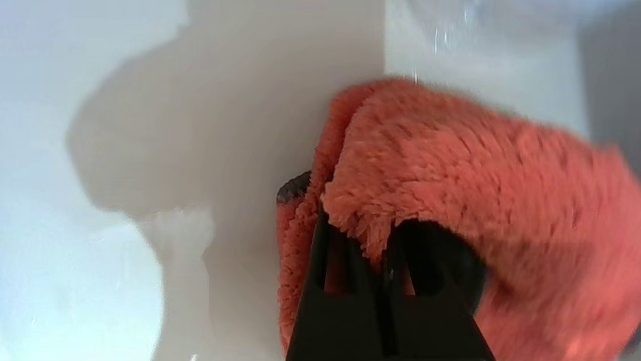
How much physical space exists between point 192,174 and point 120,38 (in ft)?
0.178

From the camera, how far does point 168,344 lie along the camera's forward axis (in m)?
0.136

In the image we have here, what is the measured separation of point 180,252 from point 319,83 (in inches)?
3.19

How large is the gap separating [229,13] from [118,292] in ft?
0.359

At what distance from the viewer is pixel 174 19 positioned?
140mm

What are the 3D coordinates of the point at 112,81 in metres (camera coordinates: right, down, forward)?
(-0.074, -0.035, 0.137)

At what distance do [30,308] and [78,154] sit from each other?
0.186ft

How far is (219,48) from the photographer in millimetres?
141

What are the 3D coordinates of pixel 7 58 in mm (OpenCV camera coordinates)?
(-108, -42, 133)

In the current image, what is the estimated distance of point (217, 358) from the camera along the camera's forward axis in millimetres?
138

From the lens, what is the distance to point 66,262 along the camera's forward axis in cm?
13.3

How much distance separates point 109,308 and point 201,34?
0.344ft

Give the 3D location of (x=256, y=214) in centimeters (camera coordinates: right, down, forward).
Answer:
(-2.4, 1.3, 14.1)

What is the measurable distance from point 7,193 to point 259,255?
8.9cm

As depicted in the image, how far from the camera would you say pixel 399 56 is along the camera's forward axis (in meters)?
0.148

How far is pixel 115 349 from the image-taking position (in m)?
0.134

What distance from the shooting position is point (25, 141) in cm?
13.2

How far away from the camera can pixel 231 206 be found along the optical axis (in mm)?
140
